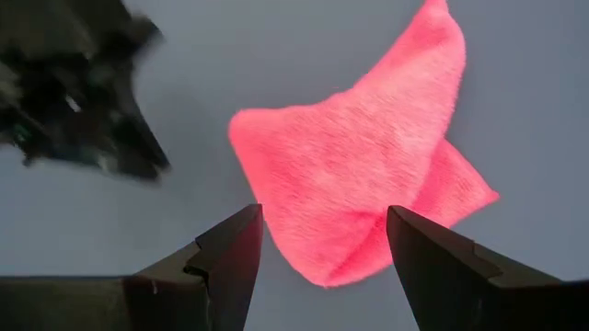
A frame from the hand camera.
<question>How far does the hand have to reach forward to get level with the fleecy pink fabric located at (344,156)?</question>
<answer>about 0.13 m</answer>
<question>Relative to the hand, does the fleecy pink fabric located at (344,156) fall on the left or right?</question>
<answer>right</answer>
